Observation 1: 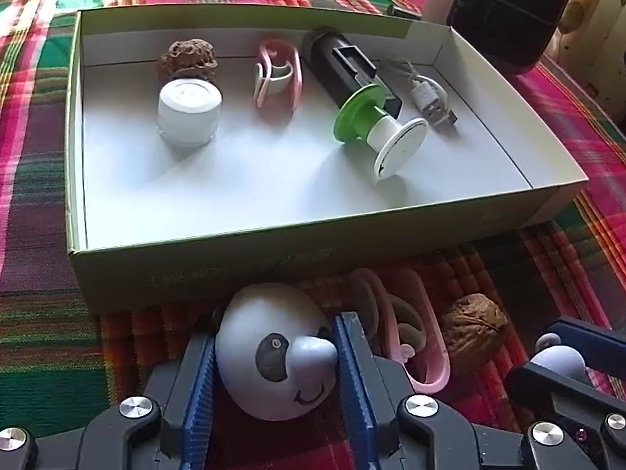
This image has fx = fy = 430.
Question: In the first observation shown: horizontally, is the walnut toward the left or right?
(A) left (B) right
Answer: B

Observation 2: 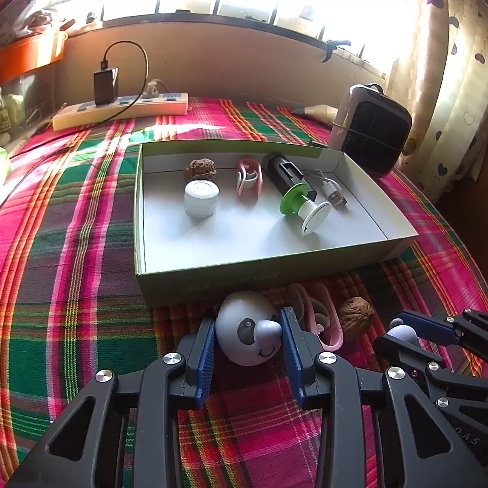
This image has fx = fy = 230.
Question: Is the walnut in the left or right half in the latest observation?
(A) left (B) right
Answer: B

